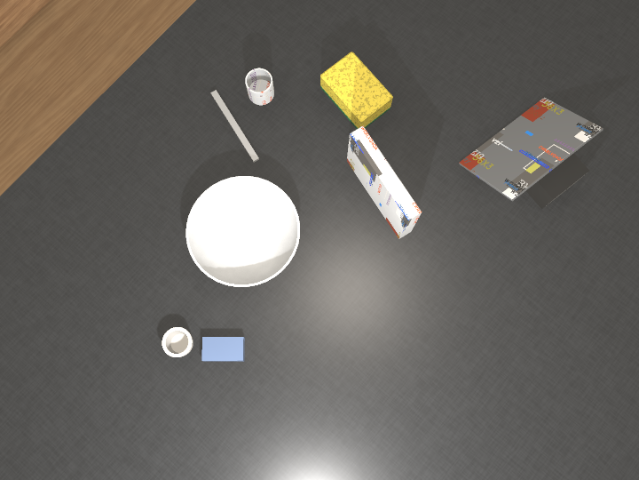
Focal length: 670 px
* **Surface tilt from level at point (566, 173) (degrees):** 0
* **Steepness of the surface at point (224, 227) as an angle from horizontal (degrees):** 0
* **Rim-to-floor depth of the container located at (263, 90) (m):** 0.030
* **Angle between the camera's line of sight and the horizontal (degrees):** 77
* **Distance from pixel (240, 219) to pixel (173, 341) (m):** 0.183
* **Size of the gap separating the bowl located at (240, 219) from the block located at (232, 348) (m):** 0.064
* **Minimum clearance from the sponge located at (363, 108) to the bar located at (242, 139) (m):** 0.128
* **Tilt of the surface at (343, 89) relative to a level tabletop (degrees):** 0
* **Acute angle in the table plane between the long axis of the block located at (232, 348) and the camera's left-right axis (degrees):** 0
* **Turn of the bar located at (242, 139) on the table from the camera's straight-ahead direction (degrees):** 31
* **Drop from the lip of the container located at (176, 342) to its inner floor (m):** 0.020
